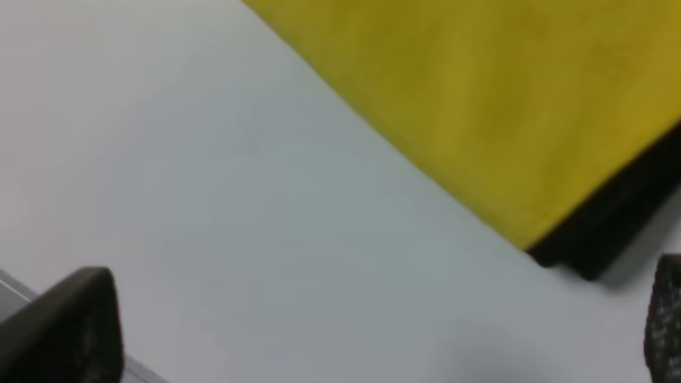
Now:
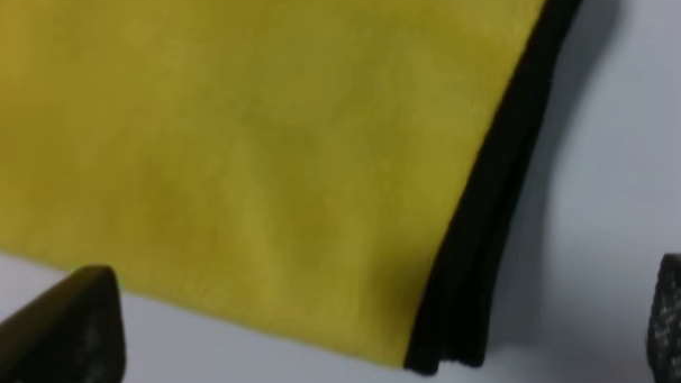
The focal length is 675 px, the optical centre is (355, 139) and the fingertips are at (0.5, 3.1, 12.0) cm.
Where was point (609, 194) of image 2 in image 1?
out of view
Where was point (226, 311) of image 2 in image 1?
[397, 135]
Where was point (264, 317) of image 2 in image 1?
[427, 156]
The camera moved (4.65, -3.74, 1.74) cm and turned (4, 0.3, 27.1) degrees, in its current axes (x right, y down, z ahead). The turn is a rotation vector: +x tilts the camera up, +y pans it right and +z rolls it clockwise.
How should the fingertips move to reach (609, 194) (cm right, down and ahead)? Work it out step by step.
Match in image 1: out of view, so can't triangulate
Estimated depth: about 20.9 cm
Right of the camera = (x - centre x) * depth / focal length = (609 - 355) * 20.9 / 675 = 7.9 cm
Down from the camera = (y - centre y) * depth / focal length = (194 - 139) * 20.9 / 675 = 1.7 cm
Offset = (right, down, depth) - fingertips = (7.9, 1.7, 20.9) - (0.5, 3.1, 12.0) = (7.4, -1.4, 8.9) cm
Would closing now pinch that exact spot? no
